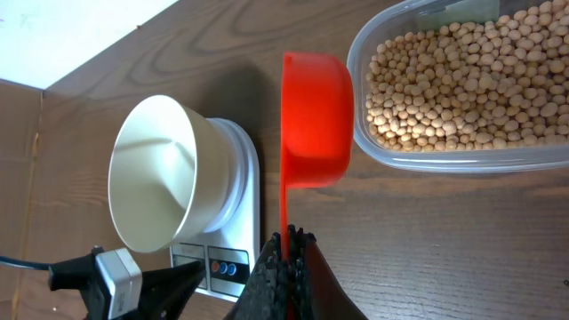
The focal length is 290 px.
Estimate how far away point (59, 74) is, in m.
0.77
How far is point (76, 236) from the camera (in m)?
0.62
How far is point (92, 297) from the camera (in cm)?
23.4
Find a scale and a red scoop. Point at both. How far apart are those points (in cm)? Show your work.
Scale: at (226, 247), depth ≈ 33.6 cm
Red scoop: at (316, 102), depth ≈ 9.9 cm
Offset in the image plane ≈ 14.5 cm
Depth offset = 33.6 - 9.9 = 23.7 cm
Straight-line distance = √(offset in the image plane² + depth offset²) = √(14.5² + 23.7²) = 27.8 cm
